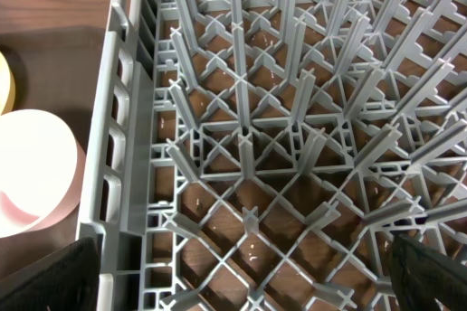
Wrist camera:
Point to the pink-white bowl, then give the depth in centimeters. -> [10, 174], 29.6 centimeters
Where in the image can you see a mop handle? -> I don't see a mop handle.
